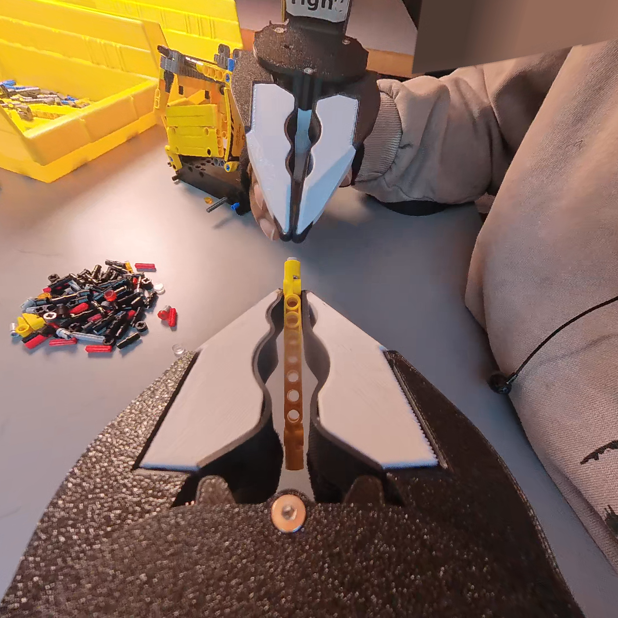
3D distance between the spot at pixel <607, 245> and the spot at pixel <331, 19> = 8.5 in
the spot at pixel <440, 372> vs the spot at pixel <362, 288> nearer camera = the spot at pixel <440, 372>
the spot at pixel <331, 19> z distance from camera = 8.0 in
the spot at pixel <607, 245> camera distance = 6.7 in
